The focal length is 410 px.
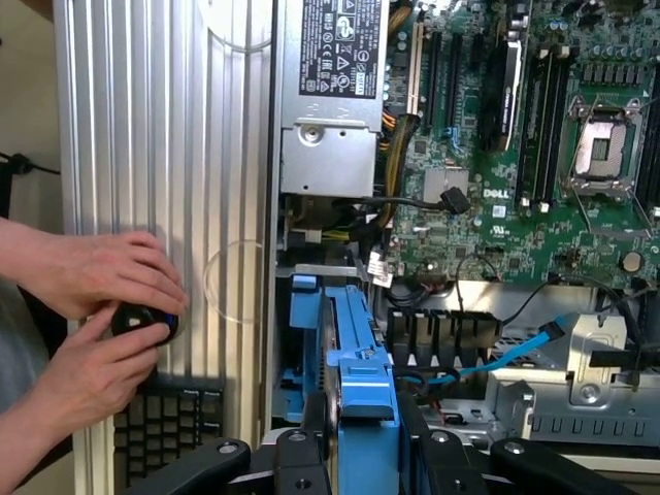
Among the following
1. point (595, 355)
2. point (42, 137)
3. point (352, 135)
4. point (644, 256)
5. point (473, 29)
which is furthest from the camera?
point (42, 137)

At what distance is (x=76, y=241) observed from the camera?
1.312 feet

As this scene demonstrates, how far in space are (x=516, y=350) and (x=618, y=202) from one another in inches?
8.57

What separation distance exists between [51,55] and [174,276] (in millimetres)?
1261

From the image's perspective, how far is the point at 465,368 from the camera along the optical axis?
0.365m

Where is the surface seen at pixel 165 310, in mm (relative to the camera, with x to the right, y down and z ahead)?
(-171, 61, 422)

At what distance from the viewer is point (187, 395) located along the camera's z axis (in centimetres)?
44.8

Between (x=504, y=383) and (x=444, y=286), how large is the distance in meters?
0.121

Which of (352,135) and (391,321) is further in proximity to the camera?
(391,321)

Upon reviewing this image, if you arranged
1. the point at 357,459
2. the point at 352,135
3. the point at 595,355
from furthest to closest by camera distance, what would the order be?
the point at 595,355 > the point at 352,135 > the point at 357,459

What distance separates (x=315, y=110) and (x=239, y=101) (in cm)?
20.0

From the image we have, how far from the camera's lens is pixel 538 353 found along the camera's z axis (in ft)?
1.304

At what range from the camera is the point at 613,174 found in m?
0.414

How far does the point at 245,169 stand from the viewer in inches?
17.48

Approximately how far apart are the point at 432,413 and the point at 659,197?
0.325 m

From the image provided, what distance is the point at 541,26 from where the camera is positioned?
0.392 m

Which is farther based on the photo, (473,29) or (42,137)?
(42,137)

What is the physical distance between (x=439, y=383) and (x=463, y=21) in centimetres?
34.4

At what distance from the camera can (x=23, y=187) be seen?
1.301 meters

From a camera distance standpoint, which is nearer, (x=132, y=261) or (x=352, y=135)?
(x=352, y=135)

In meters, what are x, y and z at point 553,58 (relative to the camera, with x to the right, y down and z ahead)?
(0.217, -0.188, 0.389)

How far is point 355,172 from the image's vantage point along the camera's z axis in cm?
27.4

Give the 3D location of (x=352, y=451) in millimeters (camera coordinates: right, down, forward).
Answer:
(6, 56, 114)
